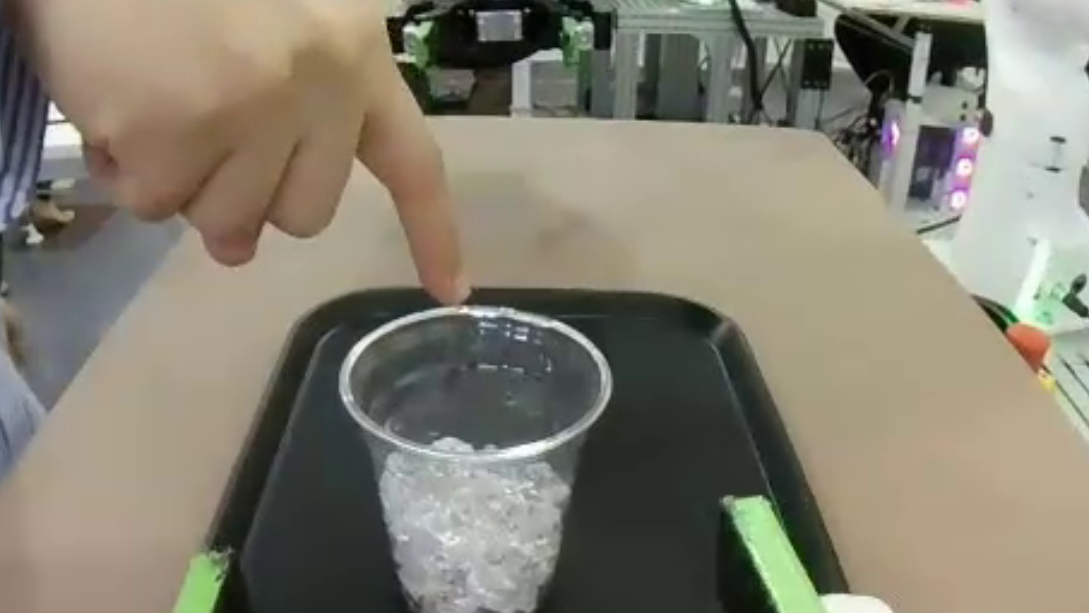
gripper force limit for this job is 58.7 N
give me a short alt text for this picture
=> a hand points at the rim of a clear cup sitting on a tray.
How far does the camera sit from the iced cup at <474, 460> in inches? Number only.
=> 10.5
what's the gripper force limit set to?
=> 58.7 N
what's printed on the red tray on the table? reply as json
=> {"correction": "the tray is black, not red", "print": "none visible"}
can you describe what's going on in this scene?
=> a person's hand reaches in from the upper left and points at the rim of a clear cup partly filled with clear, ice-like pieces. the cup is on a black tray on a brownish table, with green-edged gripper fingers at the bottom of the view. cables, metal frames and other equipment fill the background.
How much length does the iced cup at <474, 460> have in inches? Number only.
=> 4.7
